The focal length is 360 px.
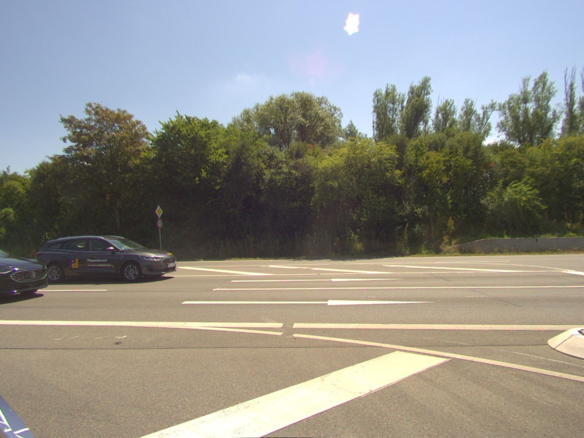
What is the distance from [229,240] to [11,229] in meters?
17.0

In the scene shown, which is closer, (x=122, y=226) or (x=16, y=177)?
(x=122, y=226)

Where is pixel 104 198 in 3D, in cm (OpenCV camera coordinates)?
(-1378, -146, 2631)

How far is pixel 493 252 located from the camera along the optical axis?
21.2 meters

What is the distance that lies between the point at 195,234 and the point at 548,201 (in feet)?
75.4

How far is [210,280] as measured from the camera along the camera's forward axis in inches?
447

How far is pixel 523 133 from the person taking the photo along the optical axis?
33.9 metres

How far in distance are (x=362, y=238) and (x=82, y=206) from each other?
21538 mm

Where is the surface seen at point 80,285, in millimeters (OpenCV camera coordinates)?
(-6520, 1999, 11000)

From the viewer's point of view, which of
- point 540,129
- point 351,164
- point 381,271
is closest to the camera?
point 381,271

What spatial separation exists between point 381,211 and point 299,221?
536 centimetres

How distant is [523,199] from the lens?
2218 centimetres

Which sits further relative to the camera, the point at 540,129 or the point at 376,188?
the point at 540,129

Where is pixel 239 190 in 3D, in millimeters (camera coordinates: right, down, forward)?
(-3548, -1862, 24680)

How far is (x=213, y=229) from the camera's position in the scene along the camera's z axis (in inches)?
977

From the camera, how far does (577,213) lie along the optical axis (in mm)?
22330

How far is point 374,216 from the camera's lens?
924 inches

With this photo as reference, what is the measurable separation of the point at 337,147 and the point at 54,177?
19638mm

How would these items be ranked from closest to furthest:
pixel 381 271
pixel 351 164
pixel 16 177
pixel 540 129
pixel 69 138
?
pixel 381 271, pixel 351 164, pixel 69 138, pixel 16 177, pixel 540 129

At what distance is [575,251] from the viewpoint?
20.4 metres

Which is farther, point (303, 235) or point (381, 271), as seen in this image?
point (303, 235)

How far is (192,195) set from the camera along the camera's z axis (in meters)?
24.3

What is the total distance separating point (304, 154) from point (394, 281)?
55.5 ft
